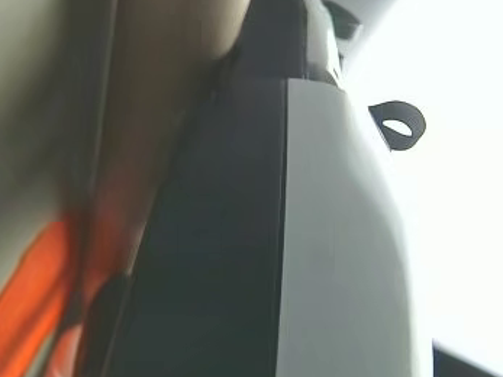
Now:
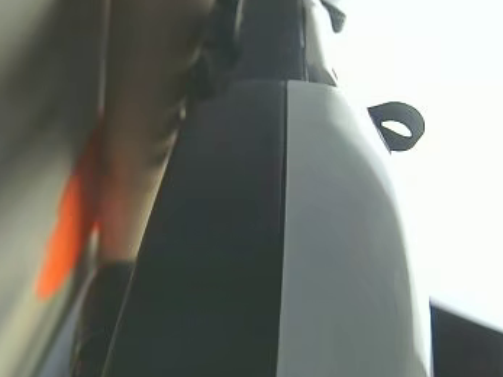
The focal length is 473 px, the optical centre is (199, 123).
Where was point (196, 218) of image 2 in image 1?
on the gripper
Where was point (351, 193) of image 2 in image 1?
moved
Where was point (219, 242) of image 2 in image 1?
on the gripper
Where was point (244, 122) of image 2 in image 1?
on the gripper
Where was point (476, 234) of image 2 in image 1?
out of view
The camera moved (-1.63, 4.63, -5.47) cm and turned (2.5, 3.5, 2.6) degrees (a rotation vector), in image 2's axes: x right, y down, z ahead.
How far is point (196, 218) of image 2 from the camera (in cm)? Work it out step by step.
In image 1: it moves with the camera, so can't triangulate
Estimated depth ≈ 6.2 cm
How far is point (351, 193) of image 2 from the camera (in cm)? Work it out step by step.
In image 1: it moved, so can't triangulate
Estimated depth ≈ 6.4 cm
